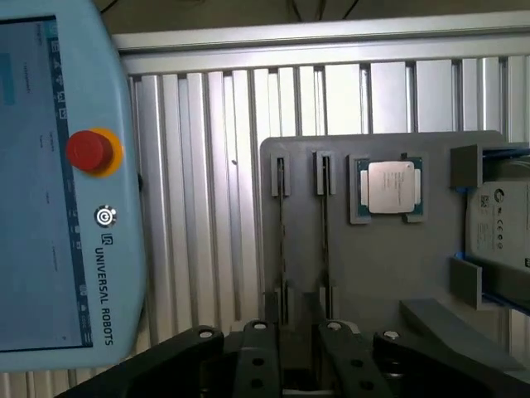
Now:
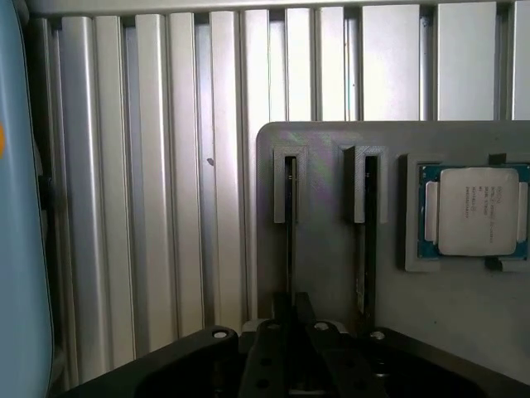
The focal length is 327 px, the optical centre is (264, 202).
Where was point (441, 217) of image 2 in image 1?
[370, 191]
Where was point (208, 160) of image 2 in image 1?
[232, 161]
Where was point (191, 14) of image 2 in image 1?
[221, 72]
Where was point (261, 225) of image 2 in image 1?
[266, 199]
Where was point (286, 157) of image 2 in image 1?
[278, 158]
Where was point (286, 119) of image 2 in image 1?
[280, 136]
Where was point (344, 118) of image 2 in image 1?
[314, 134]
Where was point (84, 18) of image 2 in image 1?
[155, 76]
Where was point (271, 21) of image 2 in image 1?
[269, 75]
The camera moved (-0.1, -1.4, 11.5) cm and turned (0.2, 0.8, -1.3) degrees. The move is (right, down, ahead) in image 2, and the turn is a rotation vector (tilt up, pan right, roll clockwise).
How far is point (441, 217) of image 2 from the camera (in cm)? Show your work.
Match in image 1: (370, 191)
Lens distortion: small
Without the rotation = (370, 191) rotated by (-0.2, -0.8, 1.3) degrees = (365, 195)
Shift in x = 365 − 441 = -76 px
Pixels from centre = 365 − 264 = 101 px
Depth = (focal length × move right − pixels from centre × move ahead) / shift = (327 × (-0.1) − 101 × 11.5) / (-76) = (-32.7 − 1161.5) / (-76) = -1194.2 / (-76) = 15.7 cm
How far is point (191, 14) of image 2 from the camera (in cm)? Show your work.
Match in image 1: (221, 72)
Lens distortion: small
Without the rotation = (221, 72) rotated by (-0.2, -0.8, 1.3) degrees = (219, 72)
Shift in y = 72 − 14 = 58 px
Pixels from centre = 72 − 202 = -130 px
Depth = (focal length × move down − pixels from centre × move ahead) / shift = (327 × (-1.4) − (-130) × 11.5) / 58 = (-457.8 − (-1495)) / 58 = 1037.2 / 58 = 17.9 cm
